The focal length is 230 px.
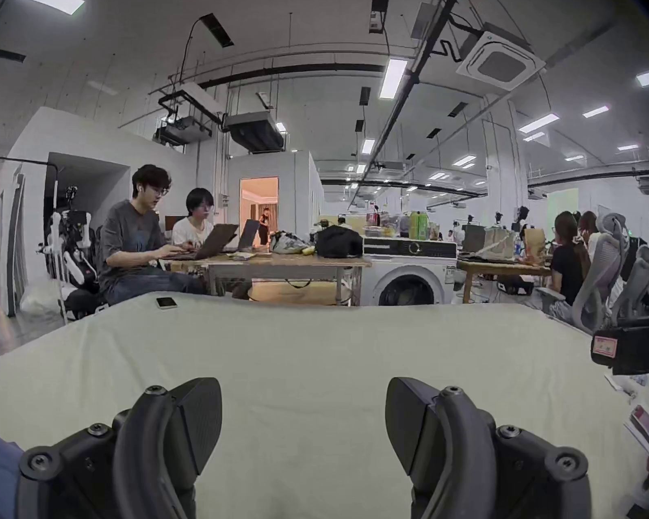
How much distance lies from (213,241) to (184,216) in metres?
4.98

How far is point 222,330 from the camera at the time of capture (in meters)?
0.62

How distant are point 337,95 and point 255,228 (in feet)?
21.28

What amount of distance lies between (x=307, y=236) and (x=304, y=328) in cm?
564.6

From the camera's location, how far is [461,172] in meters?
7.28

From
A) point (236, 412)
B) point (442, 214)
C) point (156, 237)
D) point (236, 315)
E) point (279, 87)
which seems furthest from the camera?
point (442, 214)

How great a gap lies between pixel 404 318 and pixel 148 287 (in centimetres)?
123.5

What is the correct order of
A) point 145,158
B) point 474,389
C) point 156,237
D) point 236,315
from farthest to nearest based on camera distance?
point 145,158 > point 156,237 > point 236,315 > point 474,389

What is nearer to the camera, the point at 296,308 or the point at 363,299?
the point at 296,308

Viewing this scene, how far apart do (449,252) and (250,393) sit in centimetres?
127.1

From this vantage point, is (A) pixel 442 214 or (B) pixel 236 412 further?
(A) pixel 442 214

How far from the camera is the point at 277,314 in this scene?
79.9 centimetres

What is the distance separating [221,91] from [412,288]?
649.2cm

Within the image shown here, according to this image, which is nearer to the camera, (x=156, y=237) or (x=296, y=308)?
(x=296, y=308)

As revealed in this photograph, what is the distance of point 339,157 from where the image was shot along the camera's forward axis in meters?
7.86

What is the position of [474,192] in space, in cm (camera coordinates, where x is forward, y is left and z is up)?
(727.6, -554.3, 253.0)

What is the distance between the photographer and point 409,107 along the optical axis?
6192 mm

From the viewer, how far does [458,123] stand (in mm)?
6384

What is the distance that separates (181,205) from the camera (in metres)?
4.91

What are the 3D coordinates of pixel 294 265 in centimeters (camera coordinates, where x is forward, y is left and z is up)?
(104.5, 13.4, -2.8)

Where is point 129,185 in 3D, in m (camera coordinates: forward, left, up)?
(3.375, 3.848, 1.595)

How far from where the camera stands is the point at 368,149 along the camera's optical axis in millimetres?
6728

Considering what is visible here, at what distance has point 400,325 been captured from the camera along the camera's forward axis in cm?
73.1
